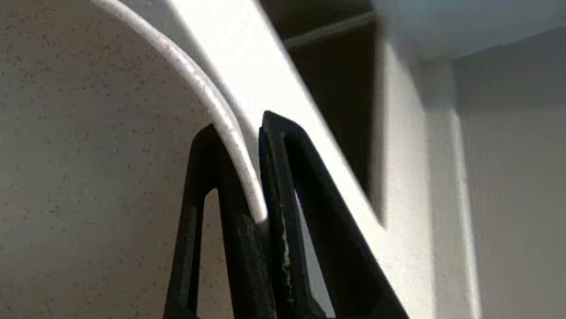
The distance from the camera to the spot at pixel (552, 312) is 62.3cm.
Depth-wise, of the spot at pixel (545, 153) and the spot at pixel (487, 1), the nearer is the spot at pixel (545, 153).
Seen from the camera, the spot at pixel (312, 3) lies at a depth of 97.6cm.
